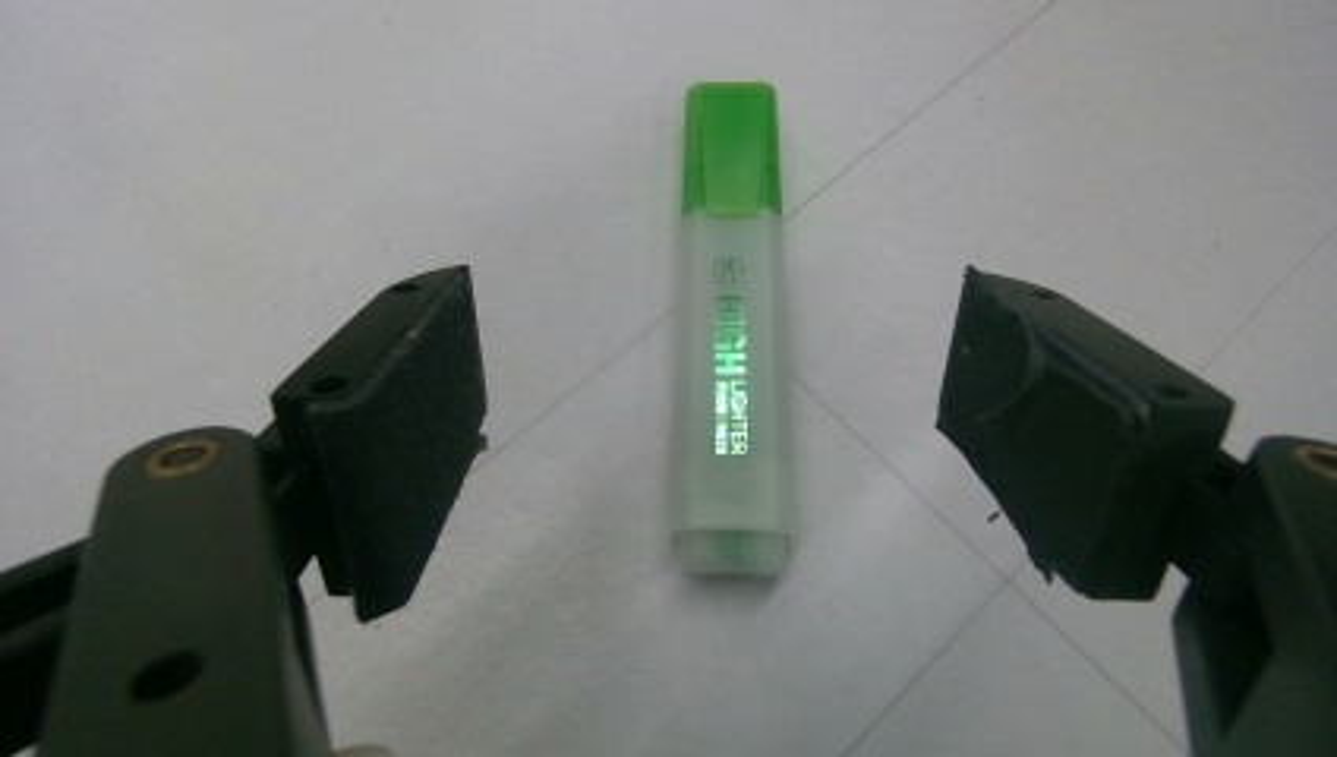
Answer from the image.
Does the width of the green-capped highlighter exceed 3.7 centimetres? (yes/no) No.
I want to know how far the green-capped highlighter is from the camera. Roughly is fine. It's 14 centimetres away.
